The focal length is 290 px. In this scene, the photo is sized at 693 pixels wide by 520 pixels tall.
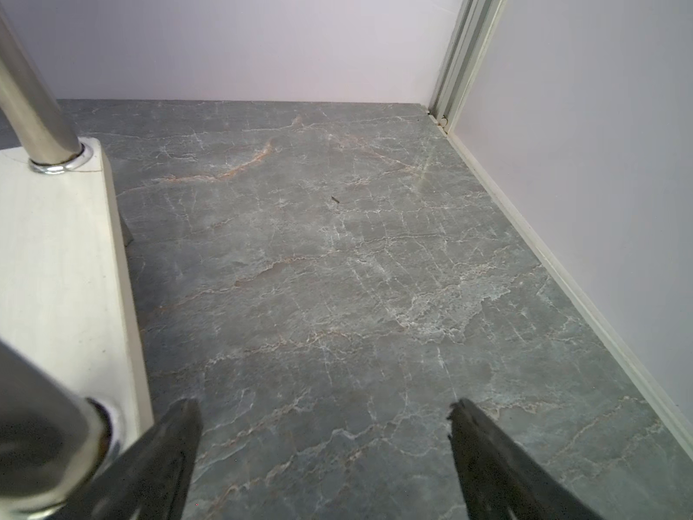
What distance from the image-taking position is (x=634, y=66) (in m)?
0.24

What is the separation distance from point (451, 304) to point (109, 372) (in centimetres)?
20.3

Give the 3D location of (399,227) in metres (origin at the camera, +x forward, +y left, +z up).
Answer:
(0.264, -0.046, 0.028)

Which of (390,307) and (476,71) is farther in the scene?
(476,71)

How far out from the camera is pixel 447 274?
0.788ft

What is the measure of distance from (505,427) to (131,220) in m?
0.29

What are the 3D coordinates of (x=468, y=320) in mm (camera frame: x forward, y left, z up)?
(217, -86, -40)

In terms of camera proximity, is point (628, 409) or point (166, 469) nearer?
point (166, 469)

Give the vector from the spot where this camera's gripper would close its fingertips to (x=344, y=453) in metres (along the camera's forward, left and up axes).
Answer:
(0.057, -0.006, -0.045)

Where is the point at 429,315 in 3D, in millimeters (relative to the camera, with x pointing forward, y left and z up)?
(214, -58, -36)

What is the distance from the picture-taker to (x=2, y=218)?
0.13m

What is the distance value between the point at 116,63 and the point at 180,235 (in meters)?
0.26

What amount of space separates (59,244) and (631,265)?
0.38 meters

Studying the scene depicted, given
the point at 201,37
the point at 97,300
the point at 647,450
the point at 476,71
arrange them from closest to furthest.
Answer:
the point at 97,300 → the point at 647,450 → the point at 201,37 → the point at 476,71

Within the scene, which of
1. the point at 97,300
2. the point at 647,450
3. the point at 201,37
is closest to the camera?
the point at 97,300

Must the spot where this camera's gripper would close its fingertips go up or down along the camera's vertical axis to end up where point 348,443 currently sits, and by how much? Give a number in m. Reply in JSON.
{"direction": "down", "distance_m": 0.042}

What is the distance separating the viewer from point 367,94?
0.43 meters

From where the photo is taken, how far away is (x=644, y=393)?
0.21 metres

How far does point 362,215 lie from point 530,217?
0.19 m

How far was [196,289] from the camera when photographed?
0.636 feet

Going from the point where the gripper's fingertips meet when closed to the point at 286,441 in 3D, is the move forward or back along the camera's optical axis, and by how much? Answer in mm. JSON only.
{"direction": "forward", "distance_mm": 55}

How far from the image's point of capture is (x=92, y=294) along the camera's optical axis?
0.11 metres

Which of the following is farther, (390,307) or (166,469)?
(390,307)

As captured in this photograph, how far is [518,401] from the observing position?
18.7 cm

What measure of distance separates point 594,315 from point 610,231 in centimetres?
7.2

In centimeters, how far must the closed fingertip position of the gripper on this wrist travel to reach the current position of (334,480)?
7.2

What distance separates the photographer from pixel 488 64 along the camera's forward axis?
37.6 centimetres
